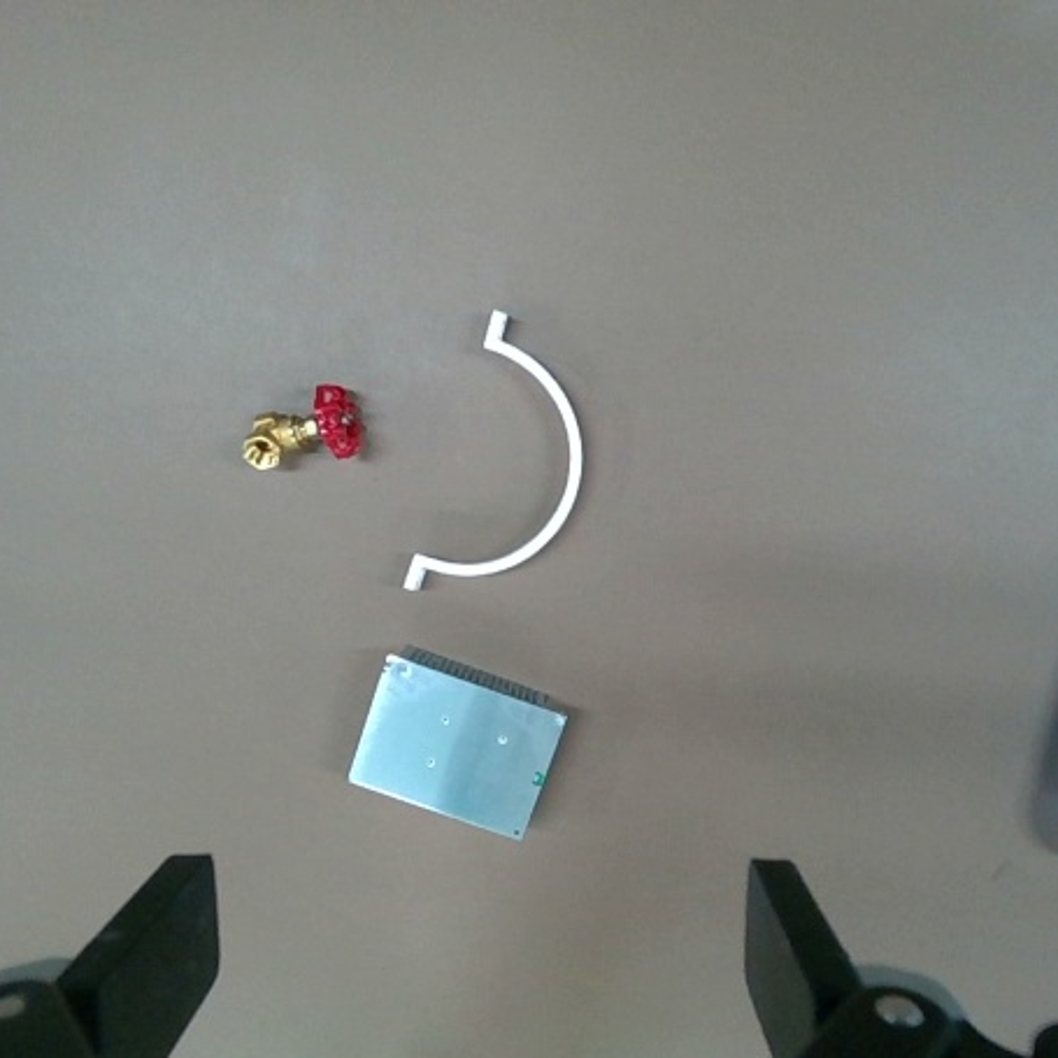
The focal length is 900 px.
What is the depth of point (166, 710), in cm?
66.8
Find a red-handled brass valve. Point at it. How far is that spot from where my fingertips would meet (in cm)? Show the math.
Where the fingertips would meet: pixel (481, 908), depth ≈ 16.4 cm
Red-handled brass valve: pixel (280, 435), depth ≈ 60.4 cm
Ahead = object depth - fingertip depth = 60.4 - 16.4 = 44.0 cm
Right of the fingertips ≈ -16.2 cm
Down from the fingertips ≈ -15.1 cm
Total distance = √(ahead² + right² + down²) = √(44.0² + (-16.2)² + (-15.1)²) = 49.3 cm
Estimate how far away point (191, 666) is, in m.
0.663
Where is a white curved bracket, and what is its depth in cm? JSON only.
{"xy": [424, 563], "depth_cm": 62.2}
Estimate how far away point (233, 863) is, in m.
0.685
